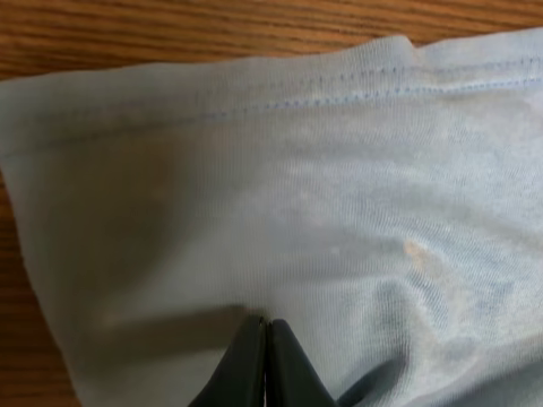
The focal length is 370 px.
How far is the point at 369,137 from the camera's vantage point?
0.103m

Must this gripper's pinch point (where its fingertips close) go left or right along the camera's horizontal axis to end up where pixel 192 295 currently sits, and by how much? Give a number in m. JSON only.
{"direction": "left", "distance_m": 0.019}

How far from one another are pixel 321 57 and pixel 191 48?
3.5 centimetres

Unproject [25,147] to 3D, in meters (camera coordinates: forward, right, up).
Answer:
(0.090, -0.061, 0.014)

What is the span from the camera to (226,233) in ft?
0.323

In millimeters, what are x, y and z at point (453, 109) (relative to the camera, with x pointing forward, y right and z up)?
(108, 53, 28)

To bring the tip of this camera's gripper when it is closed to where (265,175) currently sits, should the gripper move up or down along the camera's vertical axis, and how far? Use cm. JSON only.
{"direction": "up", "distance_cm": 4.1}

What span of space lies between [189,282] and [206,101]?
4.8 cm

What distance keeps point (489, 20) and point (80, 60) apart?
0.117 m

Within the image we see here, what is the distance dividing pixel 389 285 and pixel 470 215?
0.111 feet

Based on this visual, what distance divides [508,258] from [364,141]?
0.206ft

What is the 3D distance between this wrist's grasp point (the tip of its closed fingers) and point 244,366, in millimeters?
29

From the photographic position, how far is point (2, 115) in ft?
0.286

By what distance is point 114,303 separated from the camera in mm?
95

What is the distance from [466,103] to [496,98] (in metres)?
0.010

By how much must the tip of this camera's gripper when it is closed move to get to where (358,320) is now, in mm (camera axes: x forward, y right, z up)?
(13, 27, 0)

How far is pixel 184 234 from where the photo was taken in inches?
3.78

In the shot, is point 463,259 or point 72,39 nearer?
point 72,39

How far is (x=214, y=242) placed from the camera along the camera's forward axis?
0.321 ft

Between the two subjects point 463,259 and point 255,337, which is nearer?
point 255,337

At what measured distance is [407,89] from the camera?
10.4 cm

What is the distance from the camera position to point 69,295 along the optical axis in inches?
3.69

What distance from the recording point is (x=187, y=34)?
95 mm

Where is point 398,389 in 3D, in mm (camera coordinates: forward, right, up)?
(114, 40, -58)

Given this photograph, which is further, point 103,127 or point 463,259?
point 463,259
